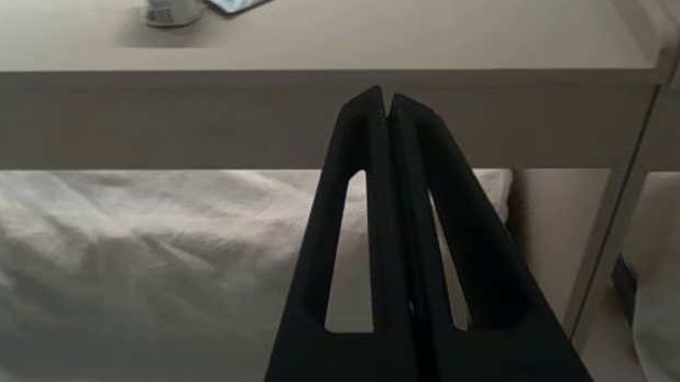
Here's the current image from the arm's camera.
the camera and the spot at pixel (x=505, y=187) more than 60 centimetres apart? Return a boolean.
true
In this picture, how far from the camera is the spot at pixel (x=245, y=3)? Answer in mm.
573 millimetres, roughly.
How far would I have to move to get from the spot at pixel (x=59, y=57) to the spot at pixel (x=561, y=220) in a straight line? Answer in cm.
Around 48.8 centimetres, point to point.
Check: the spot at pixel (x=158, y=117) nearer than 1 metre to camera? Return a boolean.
true
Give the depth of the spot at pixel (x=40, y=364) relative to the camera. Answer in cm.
Close to 87.8 centimetres.
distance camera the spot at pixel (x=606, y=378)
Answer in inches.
I'd say 35.5 inches.
